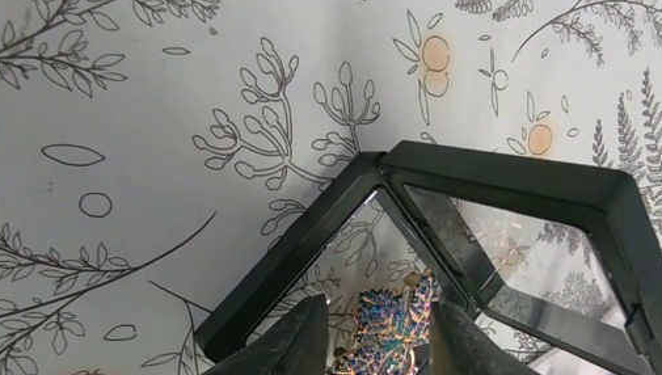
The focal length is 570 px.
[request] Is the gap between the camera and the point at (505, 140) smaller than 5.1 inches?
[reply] Nope
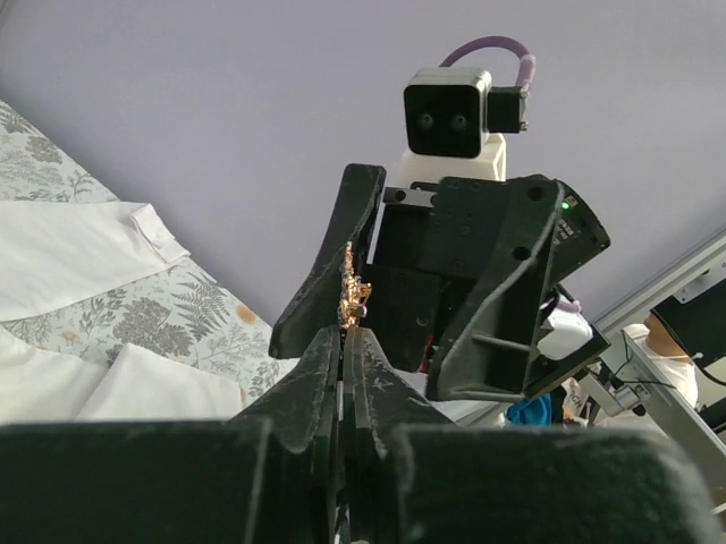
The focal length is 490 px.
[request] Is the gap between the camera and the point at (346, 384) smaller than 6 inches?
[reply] Yep
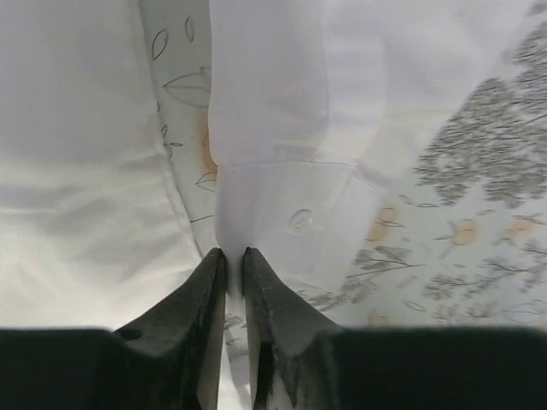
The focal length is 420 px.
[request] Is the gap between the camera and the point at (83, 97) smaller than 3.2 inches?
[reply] Nope
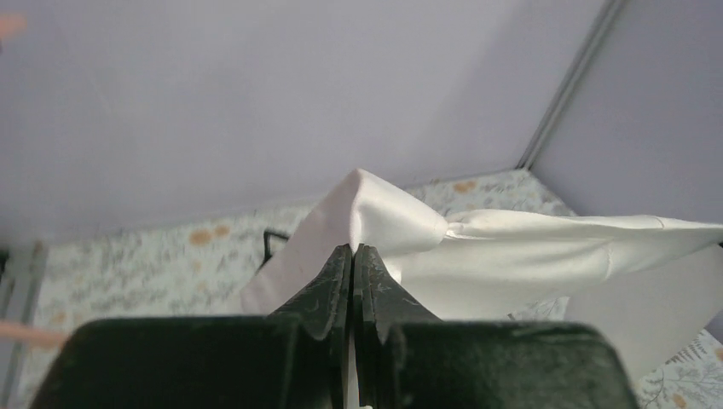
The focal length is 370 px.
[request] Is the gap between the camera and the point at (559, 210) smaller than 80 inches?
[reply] Yep
